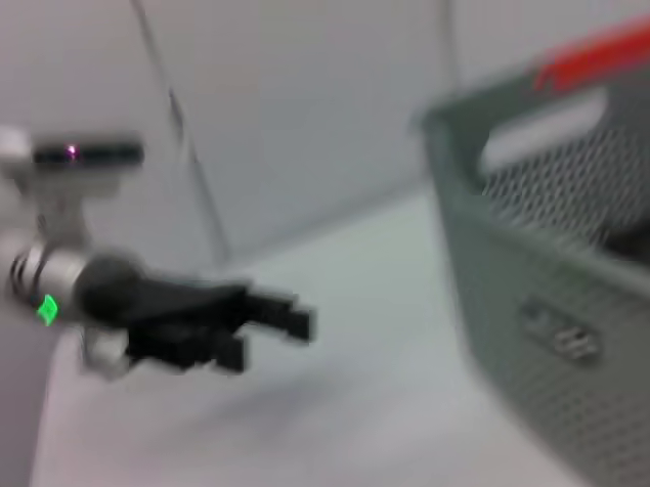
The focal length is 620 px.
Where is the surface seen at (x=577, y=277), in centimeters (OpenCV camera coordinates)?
(11.7, 1.6, 28.7)

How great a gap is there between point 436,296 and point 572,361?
0.319 meters

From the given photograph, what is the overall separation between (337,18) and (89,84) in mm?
313

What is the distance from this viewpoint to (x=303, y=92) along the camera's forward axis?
0.813 metres

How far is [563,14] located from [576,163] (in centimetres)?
19.0

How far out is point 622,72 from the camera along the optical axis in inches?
19.74

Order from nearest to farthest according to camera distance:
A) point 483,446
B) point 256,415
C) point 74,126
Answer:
point 483,446 → point 256,415 → point 74,126

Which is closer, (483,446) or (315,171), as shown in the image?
(483,446)

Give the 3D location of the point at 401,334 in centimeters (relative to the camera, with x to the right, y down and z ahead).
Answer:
(7.4, 8.7, 59.2)

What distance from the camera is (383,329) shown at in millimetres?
610

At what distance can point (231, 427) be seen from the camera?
0.536 m

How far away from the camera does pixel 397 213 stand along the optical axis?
89.6 cm

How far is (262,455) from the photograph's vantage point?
48.9 centimetres

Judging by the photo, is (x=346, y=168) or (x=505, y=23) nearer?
(x=505, y=23)

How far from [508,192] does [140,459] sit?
38.2 cm

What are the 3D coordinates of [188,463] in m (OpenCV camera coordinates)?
(-0.111, 0.180, 0.508)

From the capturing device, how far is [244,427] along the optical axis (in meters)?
0.531

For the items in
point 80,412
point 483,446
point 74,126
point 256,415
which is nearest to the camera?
point 483,446

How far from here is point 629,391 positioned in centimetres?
28.7

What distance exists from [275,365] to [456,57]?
469 mm

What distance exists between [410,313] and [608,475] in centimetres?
30.8

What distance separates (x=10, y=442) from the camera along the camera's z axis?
2.717ft
